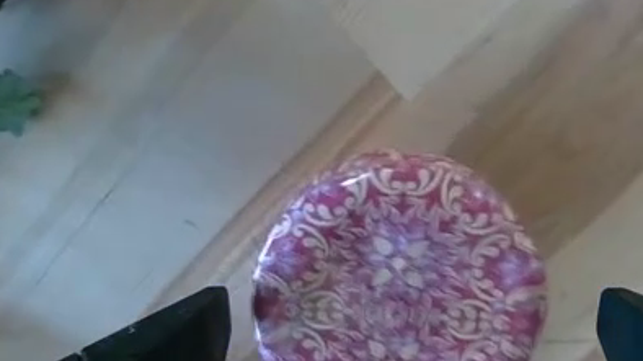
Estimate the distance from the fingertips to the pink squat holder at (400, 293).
0.006 m
